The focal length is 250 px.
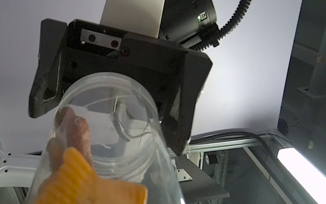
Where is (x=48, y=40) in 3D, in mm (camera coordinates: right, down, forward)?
(-76, -39, 154)

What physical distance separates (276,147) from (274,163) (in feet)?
0.150

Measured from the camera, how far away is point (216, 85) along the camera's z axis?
78.4 centimetres

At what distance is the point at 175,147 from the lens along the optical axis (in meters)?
0.179

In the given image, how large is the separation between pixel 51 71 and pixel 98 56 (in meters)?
0.043

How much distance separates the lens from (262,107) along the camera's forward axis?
0.857m

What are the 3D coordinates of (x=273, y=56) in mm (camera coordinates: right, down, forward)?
(284, -114, 791)

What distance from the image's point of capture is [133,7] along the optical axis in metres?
0.180

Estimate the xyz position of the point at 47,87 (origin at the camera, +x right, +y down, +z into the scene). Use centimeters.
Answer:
(-7.9, -1.0, 15.6)

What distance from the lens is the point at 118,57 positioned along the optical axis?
0.187m

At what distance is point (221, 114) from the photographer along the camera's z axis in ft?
2.737

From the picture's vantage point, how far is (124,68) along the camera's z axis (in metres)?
0.192

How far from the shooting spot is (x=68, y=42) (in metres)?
0.183

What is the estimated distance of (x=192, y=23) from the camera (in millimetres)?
243

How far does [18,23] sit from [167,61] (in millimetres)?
555

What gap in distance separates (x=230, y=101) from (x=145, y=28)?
2.184 feet
